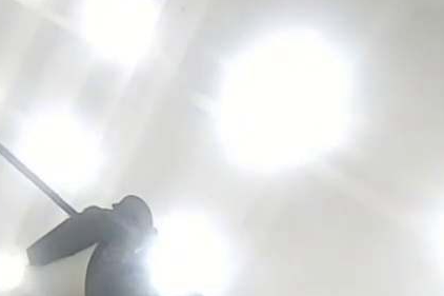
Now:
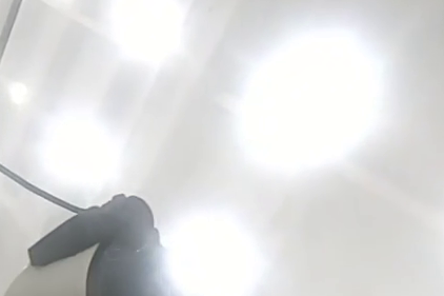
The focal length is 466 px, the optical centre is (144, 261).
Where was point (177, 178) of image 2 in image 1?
[154, 178]
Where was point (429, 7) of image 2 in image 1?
[396, 11]
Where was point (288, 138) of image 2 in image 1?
[262, 138]
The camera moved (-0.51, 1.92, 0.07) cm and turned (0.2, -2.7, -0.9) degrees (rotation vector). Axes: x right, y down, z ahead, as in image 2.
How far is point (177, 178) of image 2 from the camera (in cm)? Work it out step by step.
Same point in image 1: (154, 178)
Lens distortion: small
Without the rotation = (154, 178) rotated by (-0.2, 2.7, 0.9) degrees = (177, 180)
Shift in y = 180 - 178 = 2 px, too small to triangulate
Depth by eye ≈ 488.8 cm
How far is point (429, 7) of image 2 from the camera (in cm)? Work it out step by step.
Same point in image 1: (396, 11)
Lens distortion: small
Without the rotation = (396, 11) rotated by (-0.2, 2.7, 0.9) degrees = (429, 11)
Shift in y = 11 - 7 = 4 px, too small to triangulate
Depth by eye ≈ 366.6 cm
